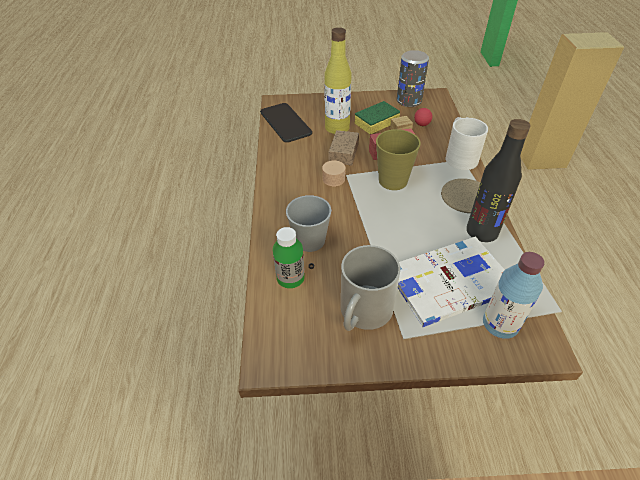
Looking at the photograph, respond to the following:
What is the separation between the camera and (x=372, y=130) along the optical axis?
107.1cm

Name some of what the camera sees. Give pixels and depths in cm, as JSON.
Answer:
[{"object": "cup", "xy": [309, 215], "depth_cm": 83.9}, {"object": "bottle", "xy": [337, 85], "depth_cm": 99.1}]

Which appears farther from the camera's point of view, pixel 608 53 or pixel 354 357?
pixel 608 53

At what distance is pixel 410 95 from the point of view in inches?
44.46

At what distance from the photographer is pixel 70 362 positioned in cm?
149.1

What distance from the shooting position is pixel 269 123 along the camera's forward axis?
3.639 ft

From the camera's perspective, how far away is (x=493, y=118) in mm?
2439

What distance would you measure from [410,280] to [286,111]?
596 millimetres

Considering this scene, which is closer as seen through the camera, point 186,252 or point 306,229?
point 306,229

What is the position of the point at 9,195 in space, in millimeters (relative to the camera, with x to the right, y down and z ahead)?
(-1427, -204, 2073)

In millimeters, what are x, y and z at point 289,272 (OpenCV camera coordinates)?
(-50, 53, 738)

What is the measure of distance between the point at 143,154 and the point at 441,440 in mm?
1869

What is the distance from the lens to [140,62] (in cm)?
296.4

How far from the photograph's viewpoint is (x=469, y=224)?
0.84m

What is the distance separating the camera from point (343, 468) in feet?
4.12

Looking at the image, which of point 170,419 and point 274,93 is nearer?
point 170,419

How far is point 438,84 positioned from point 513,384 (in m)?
1.89

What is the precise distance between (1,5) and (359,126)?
161.88 inches
